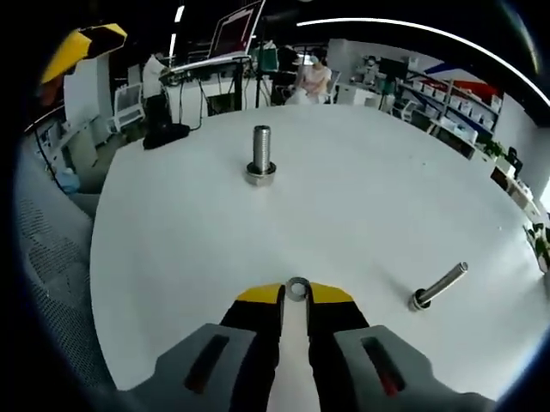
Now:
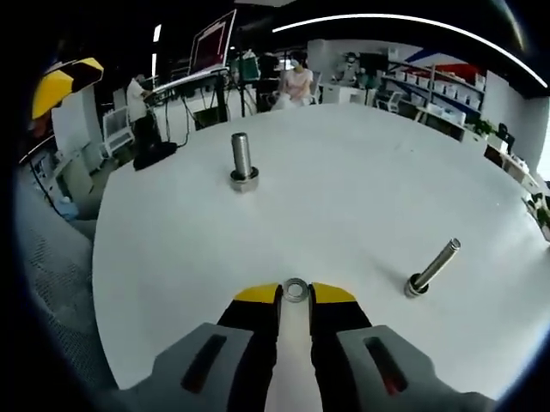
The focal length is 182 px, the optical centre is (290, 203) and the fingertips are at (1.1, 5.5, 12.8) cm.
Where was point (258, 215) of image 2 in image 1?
[271, 213]
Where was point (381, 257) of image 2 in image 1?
[390, 270]
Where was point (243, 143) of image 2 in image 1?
[265, 137]
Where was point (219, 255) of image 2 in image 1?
[227, 250]
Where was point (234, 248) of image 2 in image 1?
[243, 244]
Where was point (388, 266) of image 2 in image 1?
[395, 280]
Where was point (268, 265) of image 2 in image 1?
[275, 265]
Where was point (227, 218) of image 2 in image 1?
[239, 212]
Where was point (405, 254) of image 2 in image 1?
[412, 269]
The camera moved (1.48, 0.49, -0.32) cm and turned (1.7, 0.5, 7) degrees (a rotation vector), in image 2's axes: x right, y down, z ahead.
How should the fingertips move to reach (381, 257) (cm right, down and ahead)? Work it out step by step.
Same point in image 1: (390, 270)
Lens distortion: too large to triangulate
Depth ≈ 14.0 cm
Right of the camera ≈ 8.0 cm
Down from the camera ≈ 4.8 cm
Offset = (right, down, depth) - fingertips = (8.0, 4.8, 14.0) - (1.1, 5.5, 12.8) = (6.9, -0.7, 1.2) cm
Between the fingers? no
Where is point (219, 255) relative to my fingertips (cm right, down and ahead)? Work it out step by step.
Same point in image 1: (227, 250)
Lens distortion: too large to triangulate
Depth ≈ 14.3 cm
Right of the camera ≈ -6.1 cm
Down from the camera ≈ 4.5 cm
Offset = (right, down, depth) - fingertips = (-6.1, 4.5, 14.3) - (1.1, 5.5, 12.8) = (-7.2, -1.0, 1.5) cm
Between the fingers? no
